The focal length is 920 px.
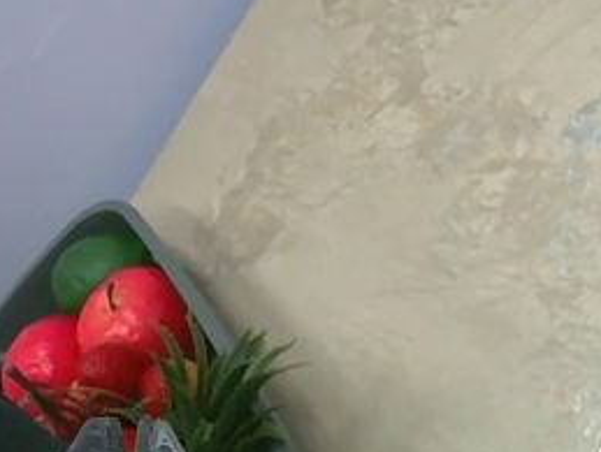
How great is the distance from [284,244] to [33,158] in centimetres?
24.0

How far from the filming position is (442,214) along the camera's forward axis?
521 mm

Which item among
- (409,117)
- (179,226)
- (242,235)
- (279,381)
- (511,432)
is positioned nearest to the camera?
(511,432)

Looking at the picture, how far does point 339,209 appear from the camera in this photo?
1.882 ft

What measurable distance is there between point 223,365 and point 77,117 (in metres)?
0.34

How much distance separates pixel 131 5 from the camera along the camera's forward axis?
0.73m

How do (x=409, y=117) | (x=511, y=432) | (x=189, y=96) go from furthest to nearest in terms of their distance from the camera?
(x=189, y=96) → (x=409, y=117) → (x=511, y=432)

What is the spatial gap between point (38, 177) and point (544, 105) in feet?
1.27

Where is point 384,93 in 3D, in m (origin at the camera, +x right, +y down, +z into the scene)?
(0.050, -0.082, 0.601)

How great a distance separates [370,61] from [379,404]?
246mm

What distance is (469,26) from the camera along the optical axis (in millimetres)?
582

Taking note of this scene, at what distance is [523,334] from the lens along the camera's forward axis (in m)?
0.45

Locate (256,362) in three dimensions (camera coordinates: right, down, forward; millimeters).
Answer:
(-22, 67, 444)

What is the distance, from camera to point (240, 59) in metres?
0.73

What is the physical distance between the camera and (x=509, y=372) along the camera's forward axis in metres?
0.45

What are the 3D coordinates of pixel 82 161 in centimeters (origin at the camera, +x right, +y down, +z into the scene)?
(-17.6, -5.3, 73.3)

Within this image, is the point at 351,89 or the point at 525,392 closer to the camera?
the point at 525,392

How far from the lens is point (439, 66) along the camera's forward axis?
0.58m

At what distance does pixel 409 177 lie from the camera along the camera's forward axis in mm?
551

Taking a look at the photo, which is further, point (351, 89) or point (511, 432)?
point (351, 89)

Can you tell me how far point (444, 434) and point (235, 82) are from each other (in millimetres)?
362

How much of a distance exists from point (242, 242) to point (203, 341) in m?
0.18

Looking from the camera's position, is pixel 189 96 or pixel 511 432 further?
pixel 189 96
